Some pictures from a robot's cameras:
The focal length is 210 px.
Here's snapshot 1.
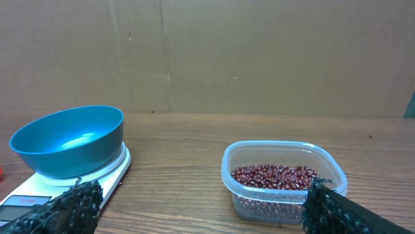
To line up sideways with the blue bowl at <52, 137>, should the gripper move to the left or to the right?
left
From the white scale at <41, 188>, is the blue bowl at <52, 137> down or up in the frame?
up
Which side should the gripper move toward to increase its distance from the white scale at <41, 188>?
right
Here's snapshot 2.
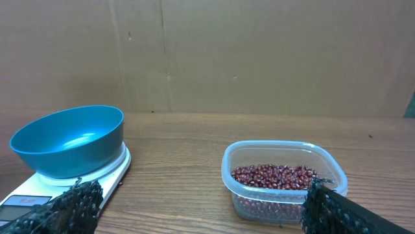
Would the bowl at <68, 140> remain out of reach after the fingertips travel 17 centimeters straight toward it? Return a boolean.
True
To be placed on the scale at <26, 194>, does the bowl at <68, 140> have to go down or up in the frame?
down
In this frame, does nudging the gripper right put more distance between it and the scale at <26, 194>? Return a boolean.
True
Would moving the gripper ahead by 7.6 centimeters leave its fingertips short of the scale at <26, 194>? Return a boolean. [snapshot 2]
True
